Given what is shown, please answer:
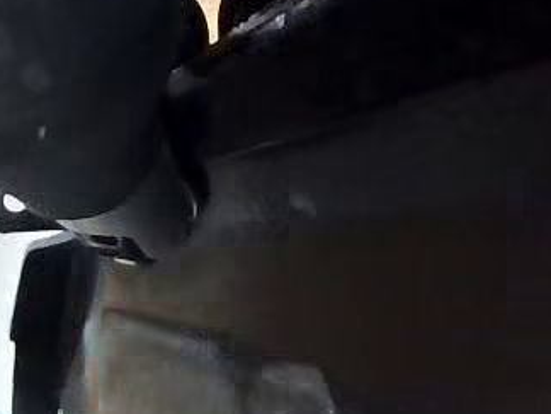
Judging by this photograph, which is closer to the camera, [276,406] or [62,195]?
[62,195]

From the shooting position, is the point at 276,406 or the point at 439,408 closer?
the point at 439,408

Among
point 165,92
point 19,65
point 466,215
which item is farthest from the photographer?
point 165,92

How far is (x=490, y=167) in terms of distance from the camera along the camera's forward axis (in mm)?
68

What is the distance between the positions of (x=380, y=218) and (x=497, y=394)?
2.6cm

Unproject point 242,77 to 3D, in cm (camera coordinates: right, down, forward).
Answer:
(-0.5, -2.1, 8.5)

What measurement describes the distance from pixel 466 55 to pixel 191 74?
48 millimetres

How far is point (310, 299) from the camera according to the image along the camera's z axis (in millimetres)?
91

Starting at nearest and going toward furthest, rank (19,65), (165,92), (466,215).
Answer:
(19,65) < (466,215) < (165,92)

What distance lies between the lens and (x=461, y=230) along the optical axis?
7.2 centimetres

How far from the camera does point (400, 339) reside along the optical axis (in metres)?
0.081

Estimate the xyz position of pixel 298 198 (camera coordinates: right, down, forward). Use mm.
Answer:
(4, -2, 88)

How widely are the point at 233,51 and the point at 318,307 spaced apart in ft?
0.147

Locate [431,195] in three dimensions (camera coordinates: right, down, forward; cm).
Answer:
(2.0, -0.2, 7.4)

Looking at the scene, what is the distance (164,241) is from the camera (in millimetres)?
100

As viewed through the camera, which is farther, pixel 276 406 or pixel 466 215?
pixel 276 406

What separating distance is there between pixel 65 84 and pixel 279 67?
0.115 ft

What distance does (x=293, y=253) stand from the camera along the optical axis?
0.092m

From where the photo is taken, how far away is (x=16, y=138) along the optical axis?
61 mm

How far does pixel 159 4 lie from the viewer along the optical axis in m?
0.060

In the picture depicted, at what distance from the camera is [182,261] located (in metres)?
0.114

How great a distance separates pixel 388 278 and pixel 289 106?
0.096 feet
